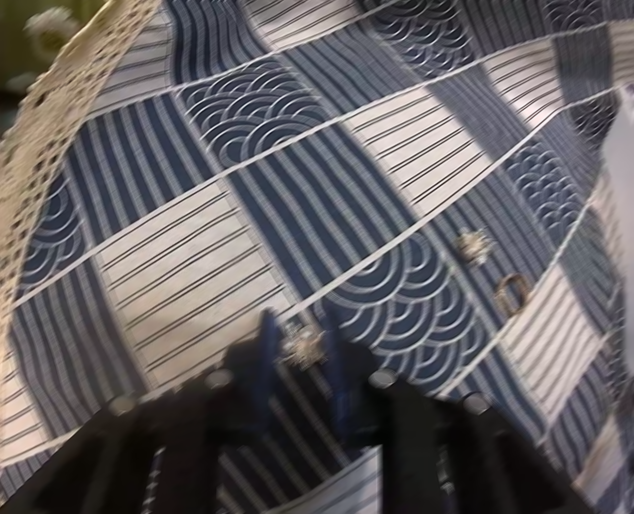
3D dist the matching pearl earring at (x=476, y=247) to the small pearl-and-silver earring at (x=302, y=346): 98 millimetres.
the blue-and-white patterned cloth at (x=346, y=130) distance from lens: 168 millimetres.
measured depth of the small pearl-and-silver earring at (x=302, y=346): 129 millimetres.
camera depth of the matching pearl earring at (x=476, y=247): 148 millimetres.
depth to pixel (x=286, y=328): 132 millimetres.
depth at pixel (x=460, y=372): 136 millimetres.
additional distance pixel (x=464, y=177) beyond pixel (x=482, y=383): 34 millimetres.
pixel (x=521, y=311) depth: 149 millimetres.
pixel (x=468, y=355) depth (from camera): 139 millimetres.
